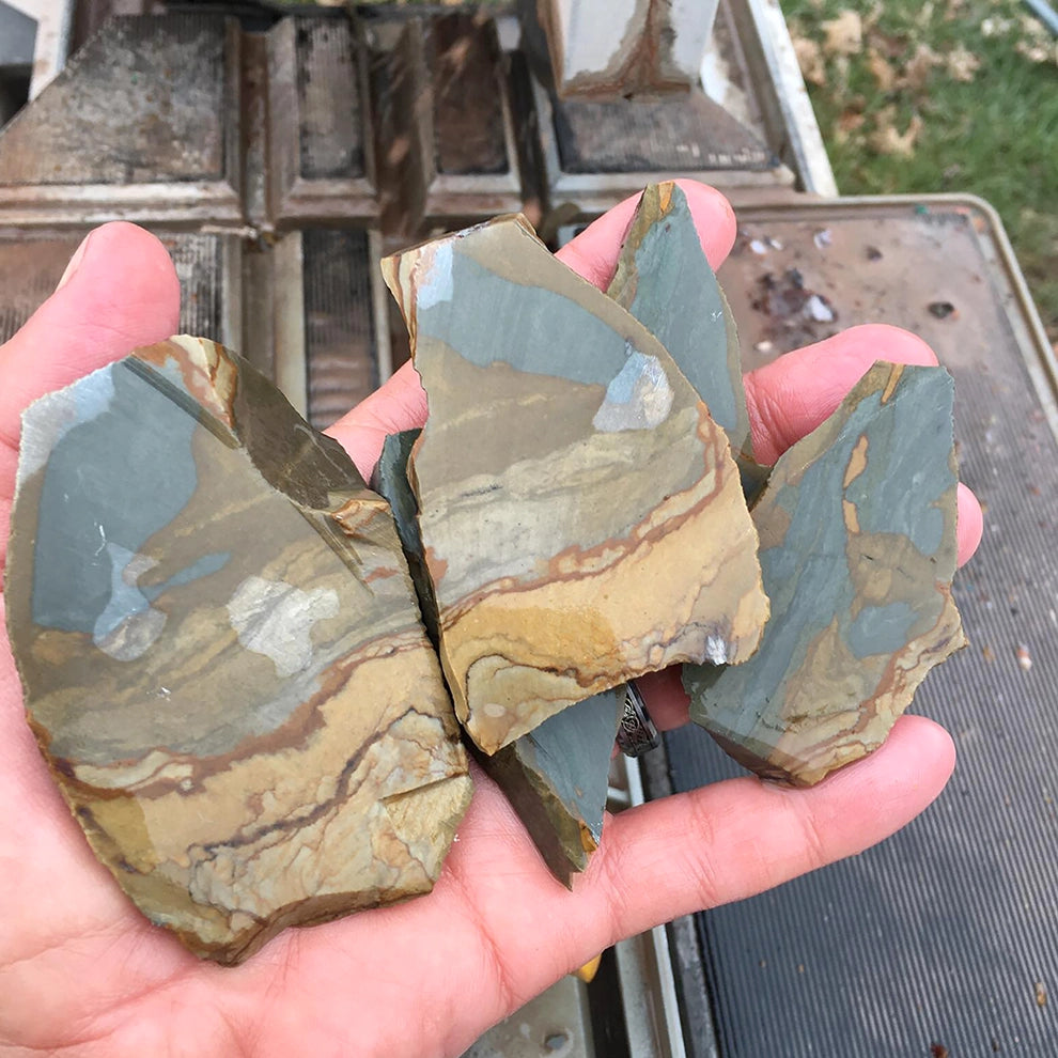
From the large jasper slab at (563, 486), how far is the jasper slab at (224, 654) in centimeters? Roughly is fine. Return JSON.
=> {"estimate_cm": 4}
Camera-to-large jasper slab at (563, 486) range in centimeters? Roughly is fine. Return JSON.
=> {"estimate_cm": 16}
how far away is the jasper slab at (224, 654) from the camera in this shot
Give it in centimeters. Roughly is fine. Return JSON.
=> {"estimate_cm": 16}
Let me know the depth of the silver ring. Give it in centimeters. Roughly is fine. Return JSON.
=> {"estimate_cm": 18}
Please tell me the depth of the spot at (905, 671) as seen from the camera. Give it in centimeters. Roughly is fine. Return JSON.
=> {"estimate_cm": 17}
Now find how far the spot at (905, 671) is from the spot at (186, 766). Give it in centimeters. Roughly is fine. Return JSON.
=> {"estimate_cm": 8}
Need depth of the spot at (186, 766) from the camera. Give it in centimeters. Roughly is fine. Return JSON.
=> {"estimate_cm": 16}
I'd like the distance from the camera to the spot at (409, 696). Give it in centimeters. Roughly is fine. Return JSON.
=> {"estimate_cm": 16}
